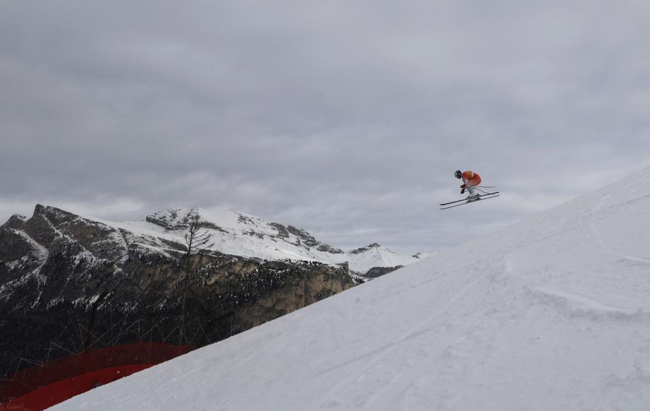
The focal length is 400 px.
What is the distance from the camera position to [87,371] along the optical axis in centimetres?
1723

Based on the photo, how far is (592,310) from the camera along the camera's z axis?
631 centimetres

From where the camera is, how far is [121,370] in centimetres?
1618

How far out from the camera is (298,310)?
1620cm

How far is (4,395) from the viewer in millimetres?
17798

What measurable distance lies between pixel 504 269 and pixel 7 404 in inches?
627

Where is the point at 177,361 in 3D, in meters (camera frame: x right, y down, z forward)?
(-4.99, 5.23, 13.90)

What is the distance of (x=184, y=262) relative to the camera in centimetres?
2309

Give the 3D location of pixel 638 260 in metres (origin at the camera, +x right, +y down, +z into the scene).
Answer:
(6.35, 1.11, 8.11)

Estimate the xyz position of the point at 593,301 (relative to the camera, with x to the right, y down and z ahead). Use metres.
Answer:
(4.48, 1.58, 6.70)

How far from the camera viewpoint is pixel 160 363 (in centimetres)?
1592

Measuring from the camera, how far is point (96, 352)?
18655 millimetres

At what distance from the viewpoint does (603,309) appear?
6239 millimetres
